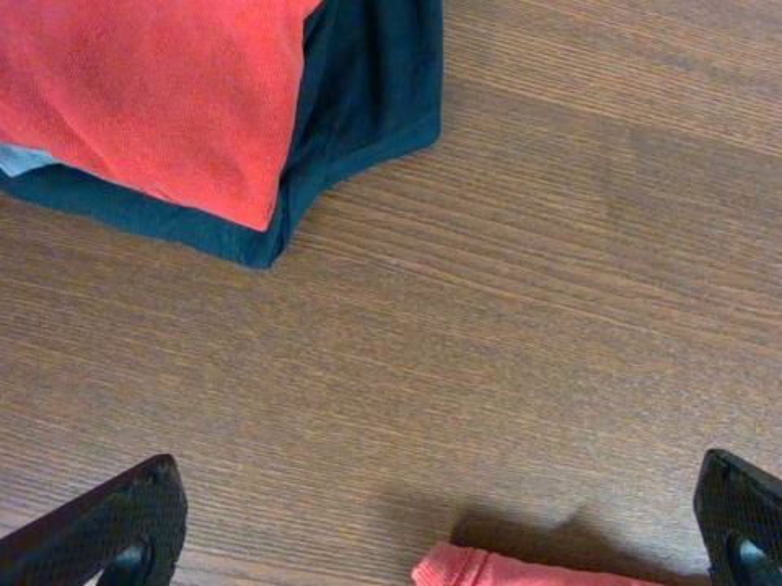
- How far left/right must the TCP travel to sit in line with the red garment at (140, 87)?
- Left 9.2 centimetres.
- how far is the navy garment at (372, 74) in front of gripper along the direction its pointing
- About 20.2 centimetres.
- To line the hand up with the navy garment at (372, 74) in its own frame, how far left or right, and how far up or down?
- Left 3.5 centimetres / up 5.6 centimetres.
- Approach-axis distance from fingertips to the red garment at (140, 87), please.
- About 10.1 centimetres.
